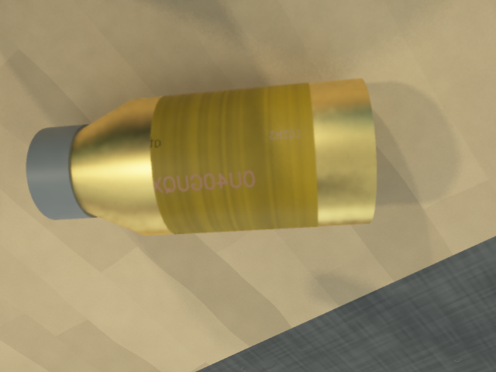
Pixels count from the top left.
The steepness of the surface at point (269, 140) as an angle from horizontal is 38°.
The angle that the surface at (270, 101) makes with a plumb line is 16°.
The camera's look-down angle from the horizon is 59°.
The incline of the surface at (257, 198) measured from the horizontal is 2°.
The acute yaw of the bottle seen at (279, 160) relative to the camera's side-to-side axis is 7°.
